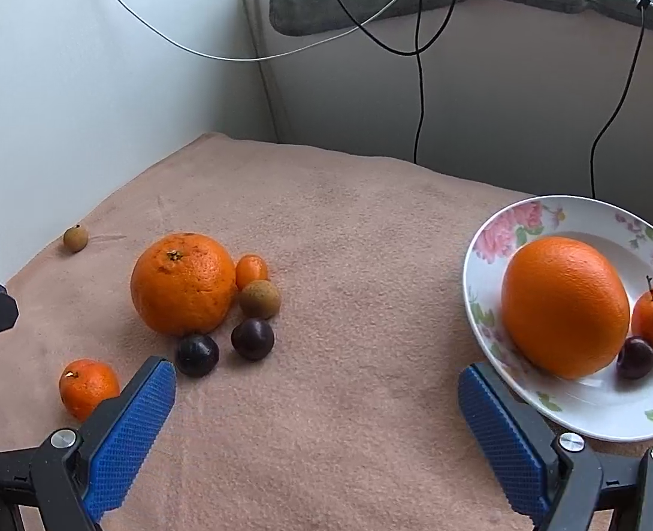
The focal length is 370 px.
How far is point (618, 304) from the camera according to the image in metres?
0.128

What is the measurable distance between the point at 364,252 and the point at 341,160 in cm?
13.9

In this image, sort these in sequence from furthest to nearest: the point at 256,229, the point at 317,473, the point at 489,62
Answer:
the point at 489,62
the point at 256,229
the point at 317,473

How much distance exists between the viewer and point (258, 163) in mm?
393

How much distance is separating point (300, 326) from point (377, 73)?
36.4 cm

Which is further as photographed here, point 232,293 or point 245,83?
point 245,83

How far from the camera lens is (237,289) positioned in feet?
0.822

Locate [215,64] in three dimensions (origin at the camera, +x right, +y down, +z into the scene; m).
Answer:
(-0.159, -0.292, 0.462)

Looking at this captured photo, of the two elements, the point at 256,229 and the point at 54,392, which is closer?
the point at 54,392

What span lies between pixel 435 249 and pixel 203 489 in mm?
214

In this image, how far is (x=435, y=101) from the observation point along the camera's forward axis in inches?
16.30

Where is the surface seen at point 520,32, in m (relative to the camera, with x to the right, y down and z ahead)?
(0.214, -0.252, 0.302)

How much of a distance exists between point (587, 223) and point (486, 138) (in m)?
0.227

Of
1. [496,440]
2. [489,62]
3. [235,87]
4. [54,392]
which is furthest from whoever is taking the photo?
[235,87]

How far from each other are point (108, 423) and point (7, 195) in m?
0.362

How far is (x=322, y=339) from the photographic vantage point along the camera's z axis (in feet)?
0.716

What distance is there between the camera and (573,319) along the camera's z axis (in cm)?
13.5

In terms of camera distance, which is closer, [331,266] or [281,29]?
[331,266]

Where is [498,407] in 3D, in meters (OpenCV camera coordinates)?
(0.045, 0.037, 0.083)

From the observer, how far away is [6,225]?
280 millimetres

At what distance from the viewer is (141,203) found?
380mm

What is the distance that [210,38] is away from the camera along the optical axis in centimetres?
43.5

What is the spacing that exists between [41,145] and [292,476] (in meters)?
0.393
